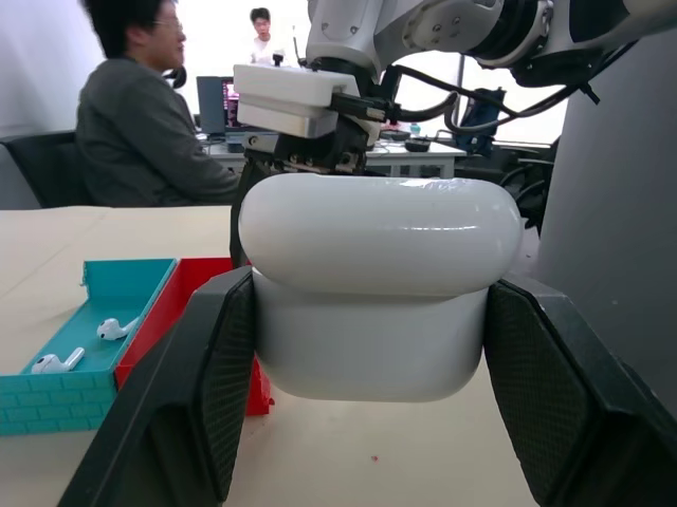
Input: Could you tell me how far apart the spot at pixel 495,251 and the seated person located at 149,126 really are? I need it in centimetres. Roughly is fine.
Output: 102 cm
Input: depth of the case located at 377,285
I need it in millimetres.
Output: 77 mm
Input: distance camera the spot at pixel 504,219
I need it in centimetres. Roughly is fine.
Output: 7 cm
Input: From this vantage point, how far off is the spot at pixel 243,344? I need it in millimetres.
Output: 85 mm
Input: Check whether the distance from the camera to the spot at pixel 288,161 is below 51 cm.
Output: Yes
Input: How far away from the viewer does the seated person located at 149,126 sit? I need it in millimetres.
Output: 943 mm
